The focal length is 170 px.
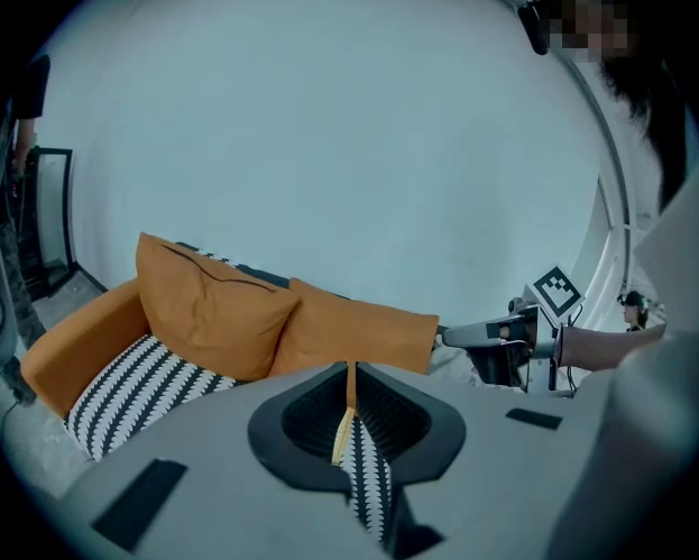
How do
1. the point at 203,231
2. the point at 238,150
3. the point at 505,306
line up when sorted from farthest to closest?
the point at 505,306, the point at 203,231, the point at 238,150

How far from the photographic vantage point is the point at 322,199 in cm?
51.5

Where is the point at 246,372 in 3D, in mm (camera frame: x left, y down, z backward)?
(316, 281, -437)

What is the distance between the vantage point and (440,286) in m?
0.64

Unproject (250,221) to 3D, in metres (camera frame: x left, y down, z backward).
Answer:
(0.349, -0.206, -0.536)

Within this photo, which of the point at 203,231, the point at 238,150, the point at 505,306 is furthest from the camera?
the point at 505,306

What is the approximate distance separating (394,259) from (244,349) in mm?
551

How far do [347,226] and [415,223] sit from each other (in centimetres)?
23.4

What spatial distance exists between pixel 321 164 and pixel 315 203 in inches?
5.01

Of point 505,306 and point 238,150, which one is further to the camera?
point 505,306

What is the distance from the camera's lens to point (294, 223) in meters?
0.55

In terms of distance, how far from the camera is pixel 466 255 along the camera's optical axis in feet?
1.91

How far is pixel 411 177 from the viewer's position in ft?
1.57

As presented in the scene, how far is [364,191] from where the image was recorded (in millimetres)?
505

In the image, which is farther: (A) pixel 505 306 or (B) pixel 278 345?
(A) pixel 505 306

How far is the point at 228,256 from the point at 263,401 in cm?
69.1

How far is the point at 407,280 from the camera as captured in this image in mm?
630

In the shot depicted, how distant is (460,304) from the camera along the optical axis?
2.225 feet

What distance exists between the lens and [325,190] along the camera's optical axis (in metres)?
0.50

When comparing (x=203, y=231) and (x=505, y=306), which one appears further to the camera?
(x=505, y=306)

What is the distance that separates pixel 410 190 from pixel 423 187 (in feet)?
0.15

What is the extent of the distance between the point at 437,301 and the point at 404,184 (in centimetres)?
48.0

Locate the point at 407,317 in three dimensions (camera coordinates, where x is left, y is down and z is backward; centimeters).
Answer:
(-21.3, 13.6, -59.4)
